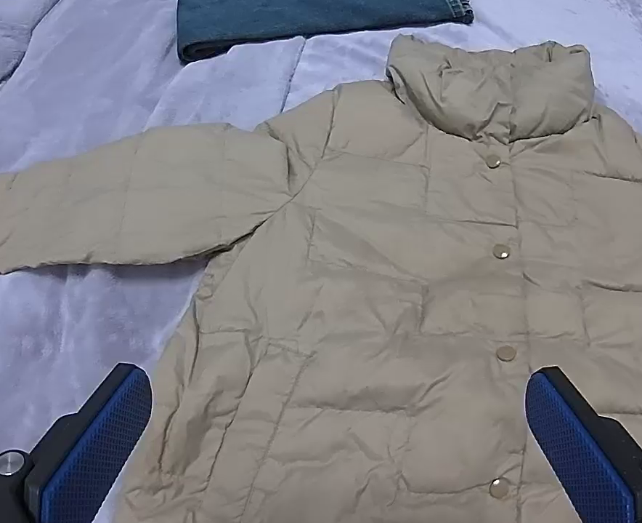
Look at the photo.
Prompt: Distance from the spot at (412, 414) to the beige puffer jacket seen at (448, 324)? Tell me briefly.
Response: Just about 77 mm.

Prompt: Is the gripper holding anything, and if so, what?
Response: The gripper's jaws are open with nothing held between them.

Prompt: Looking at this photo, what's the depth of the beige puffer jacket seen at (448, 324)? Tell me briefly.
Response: Approximately 341 mm.

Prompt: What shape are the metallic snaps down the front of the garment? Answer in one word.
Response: Round

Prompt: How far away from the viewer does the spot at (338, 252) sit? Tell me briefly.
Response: Approximately 388 mm.

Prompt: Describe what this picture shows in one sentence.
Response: A tan puffer jacket with a high collar lies spread out on a pale lavender blanket, with a folded piece of dark blue-green fabric above it and two blue-padded gripper jaws at the bottom.

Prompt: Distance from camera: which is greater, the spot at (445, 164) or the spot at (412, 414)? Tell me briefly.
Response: The spot at (445, 164), I'd say.

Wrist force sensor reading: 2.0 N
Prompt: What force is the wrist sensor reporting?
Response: The wrist sensor is reporting a force of 2.0 N.

